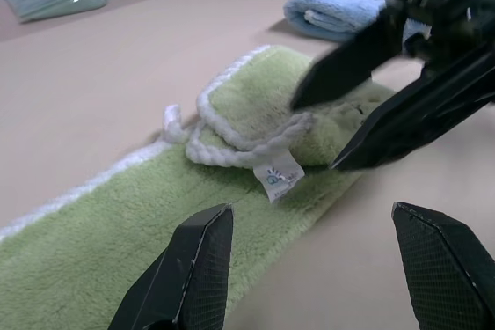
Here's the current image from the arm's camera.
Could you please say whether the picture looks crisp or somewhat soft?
Somewhat soft and blurry

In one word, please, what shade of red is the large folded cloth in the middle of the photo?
Green

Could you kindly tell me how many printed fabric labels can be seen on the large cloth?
There is one printed label on the cloth.

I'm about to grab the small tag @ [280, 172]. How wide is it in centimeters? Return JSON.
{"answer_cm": 2.3}

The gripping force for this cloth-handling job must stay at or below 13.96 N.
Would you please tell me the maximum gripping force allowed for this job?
13.96 N

